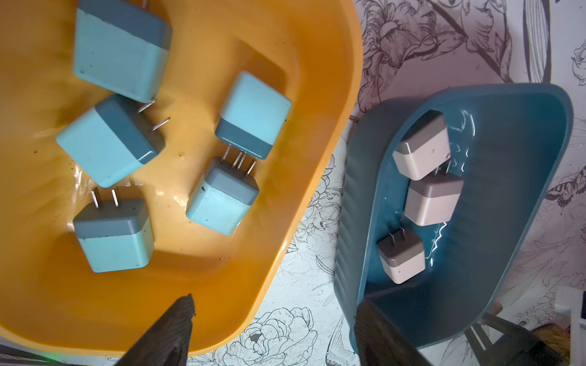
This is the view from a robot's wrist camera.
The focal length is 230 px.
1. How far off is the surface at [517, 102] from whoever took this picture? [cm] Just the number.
19.1
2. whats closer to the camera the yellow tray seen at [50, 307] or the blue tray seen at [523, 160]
yellow tray
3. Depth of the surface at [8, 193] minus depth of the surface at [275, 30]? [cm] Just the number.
-5.0
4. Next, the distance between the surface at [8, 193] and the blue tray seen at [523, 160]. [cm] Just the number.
36.3
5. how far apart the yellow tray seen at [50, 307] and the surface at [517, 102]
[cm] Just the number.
36.8
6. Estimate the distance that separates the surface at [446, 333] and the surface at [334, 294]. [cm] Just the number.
12.0
